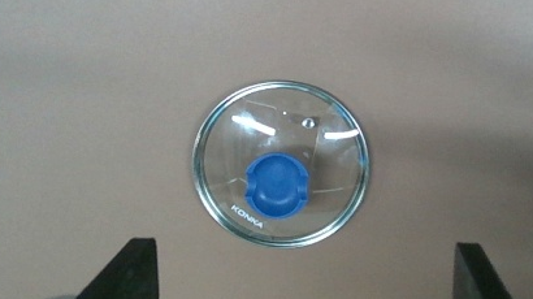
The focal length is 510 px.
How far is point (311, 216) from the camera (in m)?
0.51
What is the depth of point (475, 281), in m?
0.13
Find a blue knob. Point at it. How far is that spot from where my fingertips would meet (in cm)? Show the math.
Where the fingertips would meet: at (306, 271), depth ≈ 16.4 cm
Blue knob: at (277, 176), depth ≈ 45.0 cm
Forward = object depth − fingertip depth = 45.0 − 16.4 = 28.6 cm
Right of the fingertips ≈ -4.4 cm
Down from the fingertips ≈ 2.3 cm
Distance = √(forward² + right² + down²) = √(28.6² + (-4.4)² + 2.3²) = 29.0 cm
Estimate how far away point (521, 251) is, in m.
0.53
